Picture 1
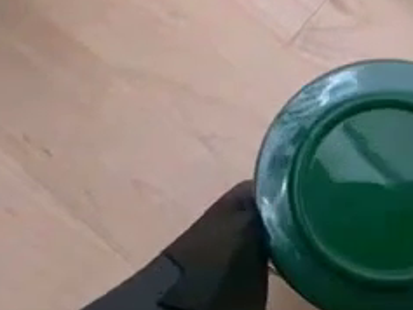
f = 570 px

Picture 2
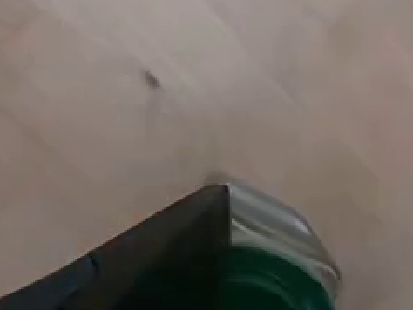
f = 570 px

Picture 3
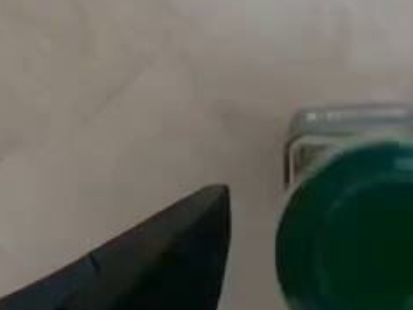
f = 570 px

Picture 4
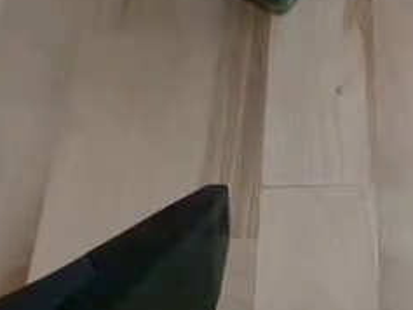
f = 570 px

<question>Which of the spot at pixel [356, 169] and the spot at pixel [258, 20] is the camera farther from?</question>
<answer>the spot at pixel [258, 20]</answer>
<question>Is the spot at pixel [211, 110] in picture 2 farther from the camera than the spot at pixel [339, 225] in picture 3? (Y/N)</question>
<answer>Y</answer>
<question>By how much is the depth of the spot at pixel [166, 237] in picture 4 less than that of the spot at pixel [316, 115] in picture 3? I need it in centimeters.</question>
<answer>12.2 cm</answer>
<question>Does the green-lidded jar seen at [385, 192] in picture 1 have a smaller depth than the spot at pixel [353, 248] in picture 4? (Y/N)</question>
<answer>Y</answer>
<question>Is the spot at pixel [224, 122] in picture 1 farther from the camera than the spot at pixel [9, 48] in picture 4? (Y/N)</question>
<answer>N</answer>
